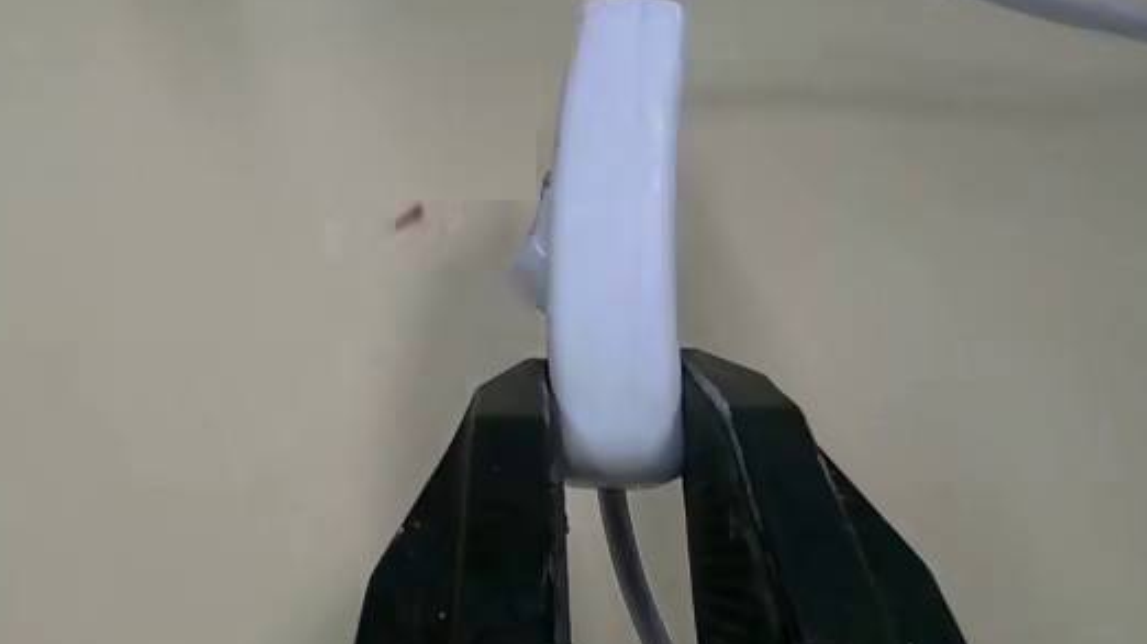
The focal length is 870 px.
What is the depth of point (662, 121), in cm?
9.5
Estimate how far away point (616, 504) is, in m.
0.112
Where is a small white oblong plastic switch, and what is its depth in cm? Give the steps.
Pixel: (611, 300)
Edge pixels: (550, 242), (673, 243)
Span in pixels = √((673 - 550)² + (243 - 242)²) = 123 px
Real span ≈ 1.3 cm
Distance from the camera = focal length × real span / span in pixels = 870 × 1.3 / 123 = 9.2 cm
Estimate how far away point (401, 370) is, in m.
0.161
